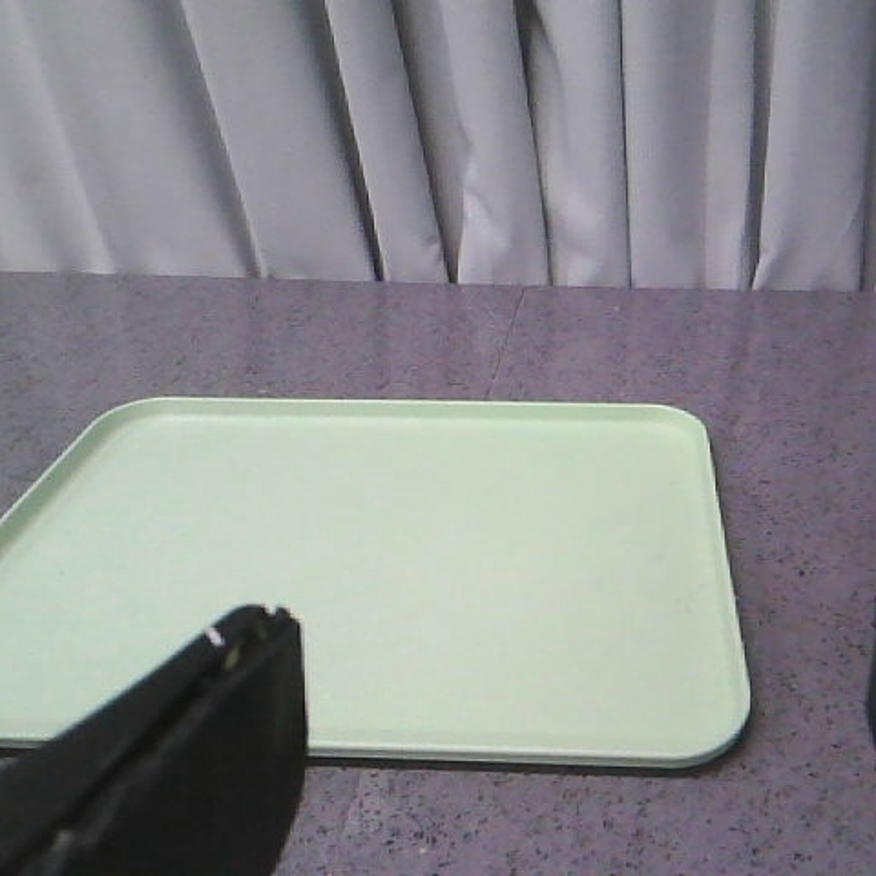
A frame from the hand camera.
<question>Is the light-green tray at (500, 573) found on the right side of the jaws from the camera's view? Write 1 for yes and 0 for no.</question>
<answer>0</answer>
<question>how far do I still have to push forward to be even with the light-green tray at (500, 573)
Answer in m.</question>
<answer>about 0.292 meters</answer>
